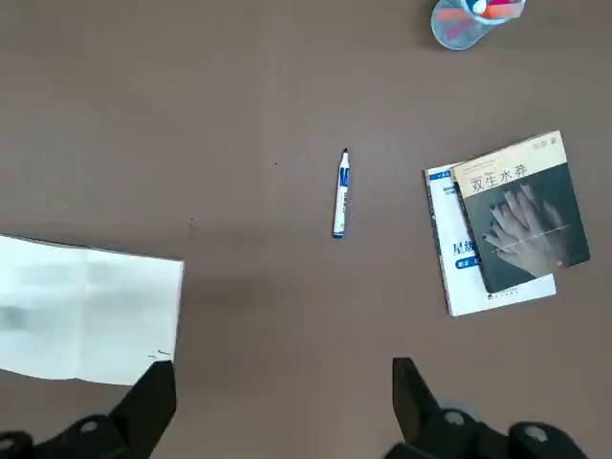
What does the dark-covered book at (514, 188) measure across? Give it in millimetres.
roughly 165 millimetres
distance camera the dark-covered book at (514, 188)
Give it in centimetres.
roughly 55.8 centimetres
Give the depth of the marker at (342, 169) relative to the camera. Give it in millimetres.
roughly 566 millimetres
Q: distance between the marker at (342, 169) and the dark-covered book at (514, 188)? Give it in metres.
roughly 0.263 metres
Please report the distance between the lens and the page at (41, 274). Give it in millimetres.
roughly 566 millimetres
